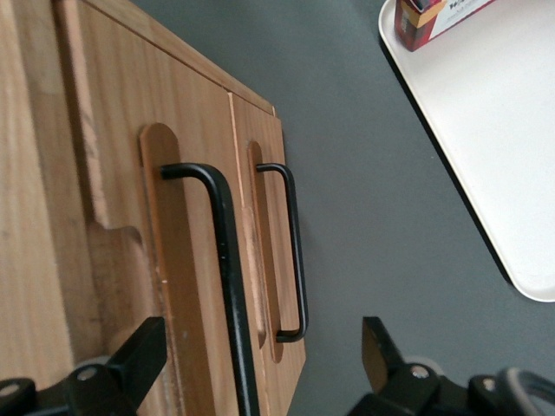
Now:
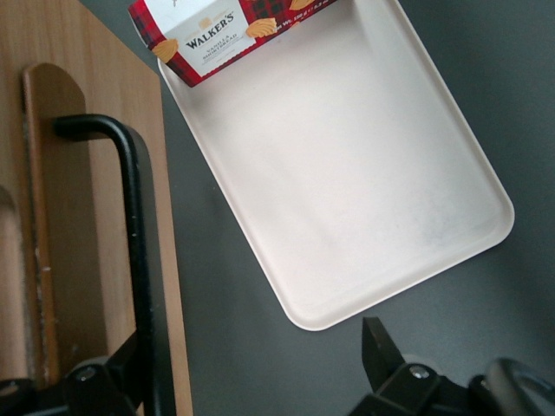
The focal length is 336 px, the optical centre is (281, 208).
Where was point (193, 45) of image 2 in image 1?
[454, 5]
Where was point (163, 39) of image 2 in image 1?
[439, 2]
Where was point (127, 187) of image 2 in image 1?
moved
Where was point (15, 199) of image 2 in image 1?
moved
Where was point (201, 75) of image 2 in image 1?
[430, 38]
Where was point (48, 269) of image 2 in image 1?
moved
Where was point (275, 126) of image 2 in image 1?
[508, 90]
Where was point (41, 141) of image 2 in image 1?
moved
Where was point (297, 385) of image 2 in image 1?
[516, 352]
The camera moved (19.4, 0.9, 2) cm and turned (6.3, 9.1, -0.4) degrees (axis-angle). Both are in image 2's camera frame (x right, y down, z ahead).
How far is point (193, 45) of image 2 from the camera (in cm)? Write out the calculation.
Same point in image 1: (454, 5)
Lens distortion: small
With the camera's turn undone = (454, 5) rotated by (-6.3, -9.1, 0.4) degrees = (385, 64)
Disparity in x = 385 - 193 = 192 px
Pixels from centre = 385 - 281 = 104 px
Depth = (focal length × move right - pixels from centre × move ahead) / disparity = (336 × 19.4 - 104 × 2) / 192 = (6518.4 - 208) / 192 = 6310.4 / 192 = 32.9 cm
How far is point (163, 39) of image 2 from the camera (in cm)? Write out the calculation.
Same point in image 1: (439, 2)
Lens distortion: small
With the camera's turn undone = (439, 2) rotated by (-6.3, -9.1, 0.4) degrees = (372, 60)
Disparity in x = 372 - 163 = 209 px
Pixels from centre = 372 - 281 = 91 px
Depth = (focal length × move right - pixels from centre × move ahead) / disparity = (336 × 19.4 - 91 × 2) / 209 = (6518.4 - 182) / 209 = 6336.4 / 209 = 30.3 cm
